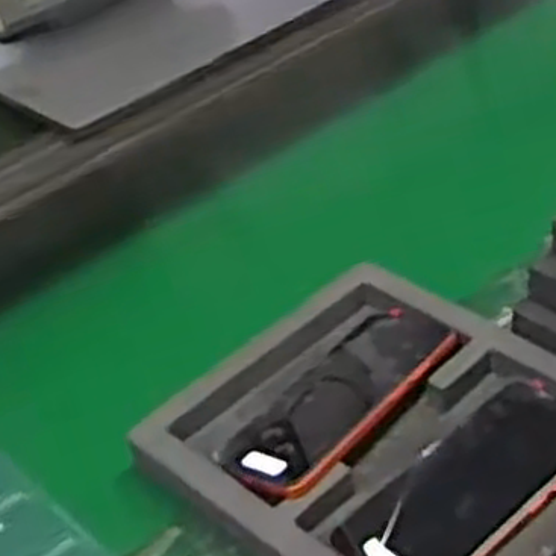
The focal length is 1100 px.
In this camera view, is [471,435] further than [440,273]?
No

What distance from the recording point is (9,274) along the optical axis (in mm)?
1470

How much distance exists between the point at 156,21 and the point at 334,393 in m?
0.73

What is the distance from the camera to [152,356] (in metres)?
1.54

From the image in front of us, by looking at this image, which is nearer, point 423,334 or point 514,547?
point 514,547

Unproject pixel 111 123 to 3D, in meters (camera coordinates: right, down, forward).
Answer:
(-0.167, -0.156, 1.133)

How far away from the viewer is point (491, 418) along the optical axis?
68.8 centimetres

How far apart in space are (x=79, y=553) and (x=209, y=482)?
0.287 ft

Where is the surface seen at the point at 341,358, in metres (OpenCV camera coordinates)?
(0.043, 0.054, 0.742)

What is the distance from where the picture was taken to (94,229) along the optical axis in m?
1.51

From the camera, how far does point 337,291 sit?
0.79 m

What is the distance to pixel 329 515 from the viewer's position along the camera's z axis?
64.0 cm

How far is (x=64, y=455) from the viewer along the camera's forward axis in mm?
1480

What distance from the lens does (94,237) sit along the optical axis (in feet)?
4.97

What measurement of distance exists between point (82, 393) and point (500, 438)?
0.92 metres

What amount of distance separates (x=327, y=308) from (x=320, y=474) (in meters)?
0.17

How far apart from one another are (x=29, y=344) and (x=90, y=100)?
0.44m

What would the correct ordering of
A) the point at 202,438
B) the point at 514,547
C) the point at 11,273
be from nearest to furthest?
the point at 514,547 < the point at 202,438 < the point at 11,273

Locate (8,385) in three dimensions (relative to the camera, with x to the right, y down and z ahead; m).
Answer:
(-0.347, 0.139, 1.469)

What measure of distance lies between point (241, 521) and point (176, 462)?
62 mm

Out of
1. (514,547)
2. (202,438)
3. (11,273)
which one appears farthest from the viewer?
(11,273)

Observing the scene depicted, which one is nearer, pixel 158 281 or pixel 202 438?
pixel 202 438

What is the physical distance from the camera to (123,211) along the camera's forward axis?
60.12 inches
